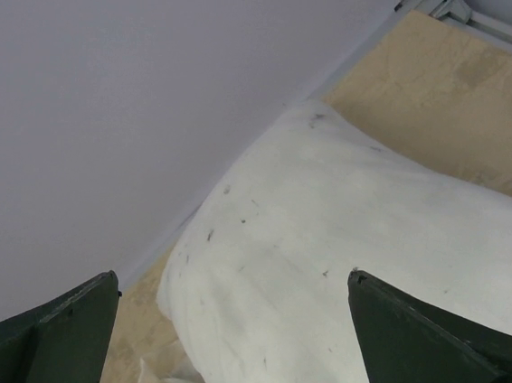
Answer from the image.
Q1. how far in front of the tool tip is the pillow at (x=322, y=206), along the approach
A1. 15.7 cm

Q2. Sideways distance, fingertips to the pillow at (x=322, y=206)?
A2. 7.4 cm right

